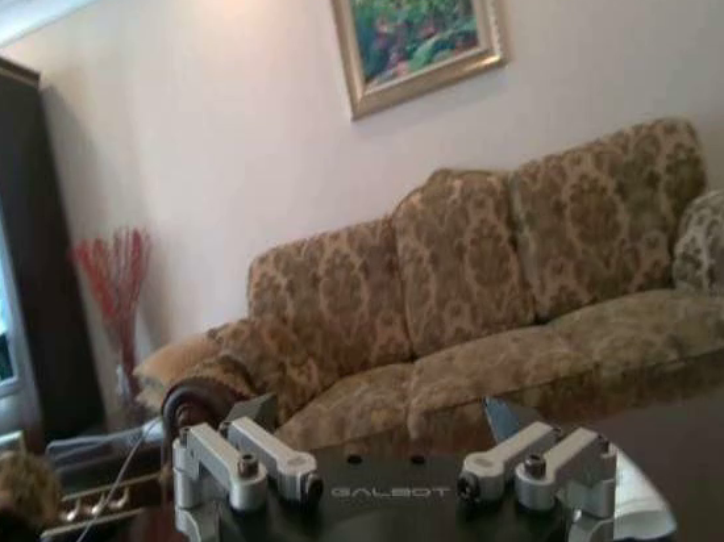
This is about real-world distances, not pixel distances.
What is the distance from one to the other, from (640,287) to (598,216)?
26.6 cm

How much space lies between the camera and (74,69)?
8.375 ft

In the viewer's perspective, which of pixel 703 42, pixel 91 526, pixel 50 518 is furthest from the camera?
pixel 703 42

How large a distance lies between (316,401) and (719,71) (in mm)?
2189

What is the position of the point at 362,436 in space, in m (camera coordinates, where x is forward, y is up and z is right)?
(1.373, -0.394, 0.002)

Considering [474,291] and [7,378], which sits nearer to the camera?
[474,291]

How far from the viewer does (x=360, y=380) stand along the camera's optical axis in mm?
1756

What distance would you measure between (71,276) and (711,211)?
321.6 cm

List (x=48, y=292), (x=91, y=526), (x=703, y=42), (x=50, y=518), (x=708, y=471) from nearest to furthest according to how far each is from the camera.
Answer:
1. (x=708, y=471)
2. (x=50, y=518)
3. (x=91, y=526)
4. (x=703, y=42)
5. (x=48, y=292)

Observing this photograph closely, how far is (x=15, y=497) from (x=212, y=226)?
151.1 centimetres

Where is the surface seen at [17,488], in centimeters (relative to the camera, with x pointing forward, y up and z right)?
(110.5, -42.9, -90.3)

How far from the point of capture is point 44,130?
8.380 feet

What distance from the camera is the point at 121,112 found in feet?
8.270

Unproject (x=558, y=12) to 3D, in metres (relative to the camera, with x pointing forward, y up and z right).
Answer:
(2.144, 0.970, 0.983)

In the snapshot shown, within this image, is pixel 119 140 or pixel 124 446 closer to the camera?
pixel 124 446

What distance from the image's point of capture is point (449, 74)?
2236mm

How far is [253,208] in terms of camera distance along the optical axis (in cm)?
241.8

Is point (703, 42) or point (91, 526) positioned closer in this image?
point (91, 526)

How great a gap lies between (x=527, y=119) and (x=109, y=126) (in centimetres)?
238.2

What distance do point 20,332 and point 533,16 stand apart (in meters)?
2.909

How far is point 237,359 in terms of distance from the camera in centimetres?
163.0

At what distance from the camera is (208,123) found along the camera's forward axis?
96.07 inches

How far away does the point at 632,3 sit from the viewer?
6.855 ft
